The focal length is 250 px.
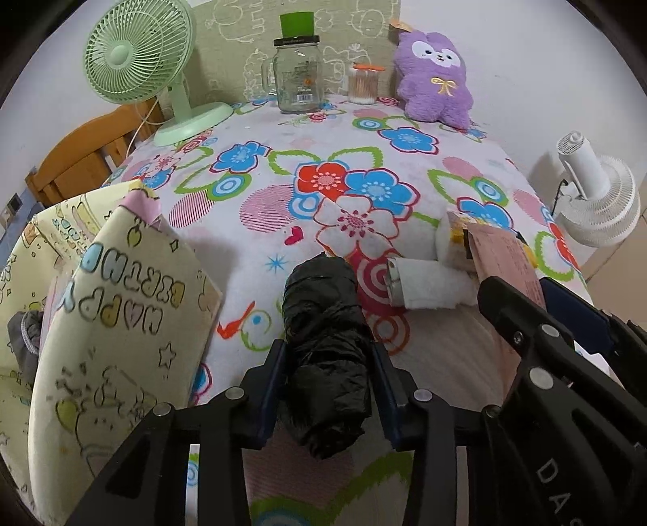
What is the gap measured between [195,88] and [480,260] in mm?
644

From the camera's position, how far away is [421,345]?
0.449ft

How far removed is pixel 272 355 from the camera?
0.321ft

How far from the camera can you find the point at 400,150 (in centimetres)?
26.1

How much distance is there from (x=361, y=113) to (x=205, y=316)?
0.38 metres

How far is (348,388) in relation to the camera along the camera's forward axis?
77 millimetres

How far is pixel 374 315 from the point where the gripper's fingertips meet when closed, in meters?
0.04

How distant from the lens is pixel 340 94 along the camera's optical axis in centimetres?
41.4

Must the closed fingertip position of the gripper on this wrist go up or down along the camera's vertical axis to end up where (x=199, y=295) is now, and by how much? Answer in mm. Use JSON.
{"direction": "up", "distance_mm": 28}

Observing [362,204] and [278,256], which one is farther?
[362,204]

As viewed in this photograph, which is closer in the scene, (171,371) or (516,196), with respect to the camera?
(171,371)

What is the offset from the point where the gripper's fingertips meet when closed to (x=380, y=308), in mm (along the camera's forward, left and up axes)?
(21, -34, 19)

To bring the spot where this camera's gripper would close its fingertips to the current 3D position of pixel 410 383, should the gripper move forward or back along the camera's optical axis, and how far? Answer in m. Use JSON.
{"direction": "back", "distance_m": 0.051}

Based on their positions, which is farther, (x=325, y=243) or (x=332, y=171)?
(x=332, y=171)

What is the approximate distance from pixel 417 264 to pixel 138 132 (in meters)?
0.72

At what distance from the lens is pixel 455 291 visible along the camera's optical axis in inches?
5.51

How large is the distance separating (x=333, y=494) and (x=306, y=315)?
0.10 meters

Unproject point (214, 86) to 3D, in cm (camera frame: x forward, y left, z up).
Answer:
(38.9, 25.4, 44.4)

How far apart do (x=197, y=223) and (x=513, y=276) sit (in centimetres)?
24.1

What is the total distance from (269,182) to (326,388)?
210 mm

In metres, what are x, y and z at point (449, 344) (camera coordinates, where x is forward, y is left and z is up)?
(0.136, -0.075, -0.038)

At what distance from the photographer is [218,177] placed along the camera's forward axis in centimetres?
24.4

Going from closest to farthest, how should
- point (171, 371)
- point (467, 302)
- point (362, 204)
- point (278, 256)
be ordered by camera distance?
point (171, 371) < point (467, 302) < point (278, 256) < point (362, 204)

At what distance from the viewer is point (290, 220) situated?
194 mm

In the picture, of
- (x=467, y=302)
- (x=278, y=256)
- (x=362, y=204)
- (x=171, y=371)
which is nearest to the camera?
(x=171, y=371)

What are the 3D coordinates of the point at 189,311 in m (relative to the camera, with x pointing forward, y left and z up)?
(0.117, 0.072, -0.015)

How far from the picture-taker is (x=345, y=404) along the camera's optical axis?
74mm
